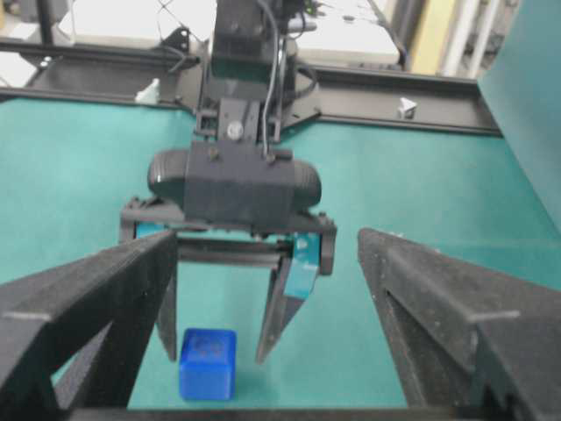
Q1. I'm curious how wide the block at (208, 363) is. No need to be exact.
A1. 4 cm

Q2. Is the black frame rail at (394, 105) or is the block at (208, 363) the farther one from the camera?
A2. the black frame rail

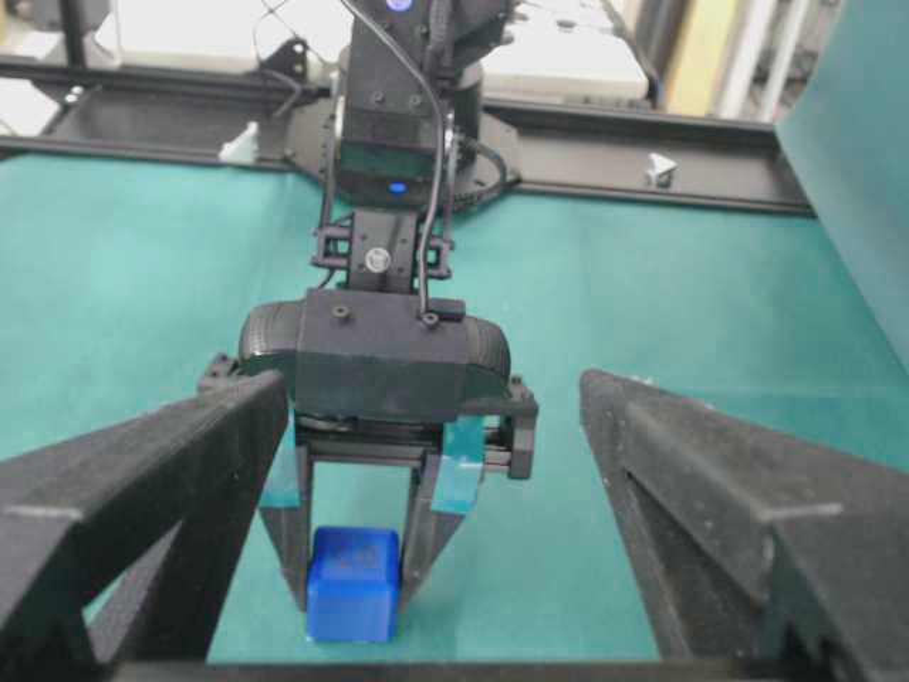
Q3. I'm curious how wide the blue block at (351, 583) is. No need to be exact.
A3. 4 cm

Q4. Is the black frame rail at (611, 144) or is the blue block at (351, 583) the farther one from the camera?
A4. the black frame rail

